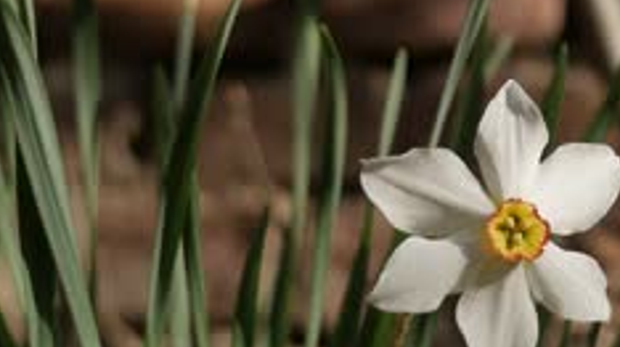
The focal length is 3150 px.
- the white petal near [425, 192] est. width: 0.6 inches
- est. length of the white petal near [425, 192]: 1.0 inches
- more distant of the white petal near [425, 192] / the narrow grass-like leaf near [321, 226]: the narrow grass-like leaf
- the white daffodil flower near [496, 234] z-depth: 23.1 inches
